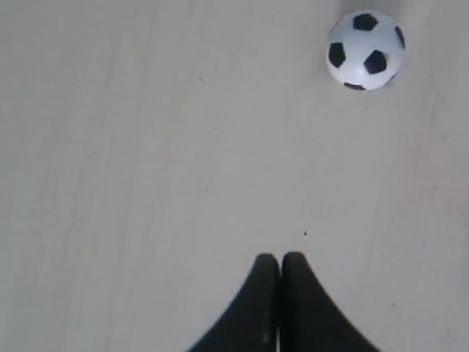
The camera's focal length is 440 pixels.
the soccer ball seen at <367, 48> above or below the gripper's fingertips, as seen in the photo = above
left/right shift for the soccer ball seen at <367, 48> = right by 3.6 centimetres
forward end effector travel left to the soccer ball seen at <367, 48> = 8.8 centimetres
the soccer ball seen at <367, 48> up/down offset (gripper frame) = up by 5.4 centimetres
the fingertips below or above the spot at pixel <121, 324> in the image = above
